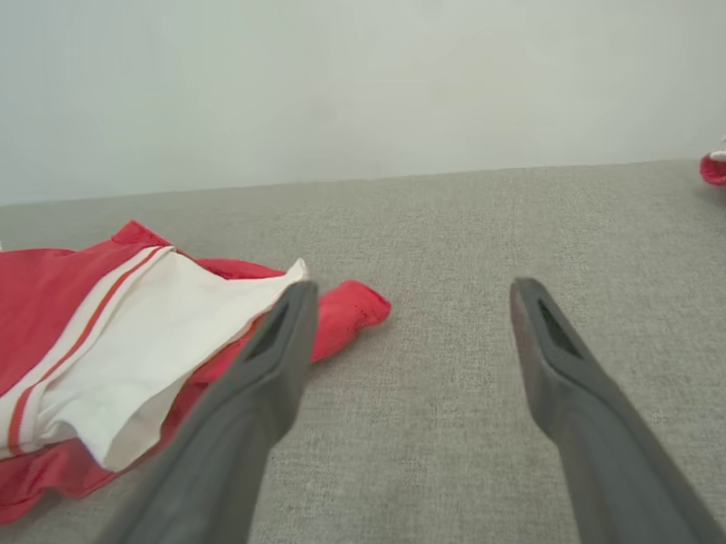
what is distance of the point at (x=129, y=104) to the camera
65.1 centimeters
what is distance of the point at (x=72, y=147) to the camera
71.0 centimeters
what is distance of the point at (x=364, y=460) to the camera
20.0 centimeters
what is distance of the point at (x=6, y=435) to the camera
20.0 centimeters
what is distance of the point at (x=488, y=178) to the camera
40.3 centimeters
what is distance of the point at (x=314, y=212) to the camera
38.8 centimeters
